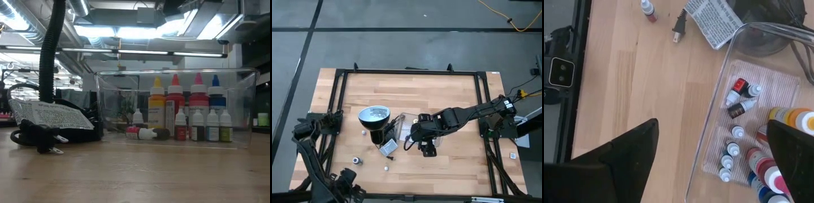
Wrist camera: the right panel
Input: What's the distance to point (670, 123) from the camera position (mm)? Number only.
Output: 320
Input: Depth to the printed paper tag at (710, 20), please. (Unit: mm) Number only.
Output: 279
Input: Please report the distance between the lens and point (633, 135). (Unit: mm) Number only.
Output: 87
